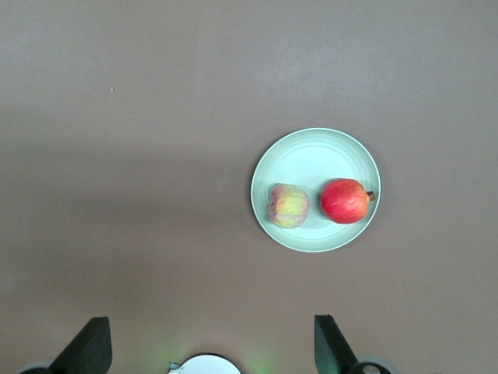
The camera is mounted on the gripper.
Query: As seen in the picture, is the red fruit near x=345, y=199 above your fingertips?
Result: yes
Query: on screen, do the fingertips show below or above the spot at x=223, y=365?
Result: above
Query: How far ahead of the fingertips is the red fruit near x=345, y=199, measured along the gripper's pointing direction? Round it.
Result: 39cm
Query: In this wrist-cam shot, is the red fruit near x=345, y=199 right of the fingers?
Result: yes
